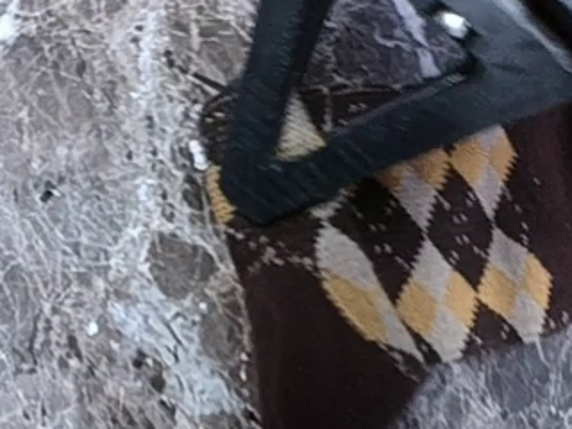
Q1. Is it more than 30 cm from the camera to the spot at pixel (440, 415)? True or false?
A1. false

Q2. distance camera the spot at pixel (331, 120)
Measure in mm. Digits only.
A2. 151

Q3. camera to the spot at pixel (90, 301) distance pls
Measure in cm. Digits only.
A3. 14.2

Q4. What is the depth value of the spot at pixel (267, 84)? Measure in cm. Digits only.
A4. 12.4

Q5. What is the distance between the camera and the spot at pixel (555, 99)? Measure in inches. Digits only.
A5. 3.9

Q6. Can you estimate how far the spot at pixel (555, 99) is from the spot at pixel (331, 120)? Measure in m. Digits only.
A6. 0.062

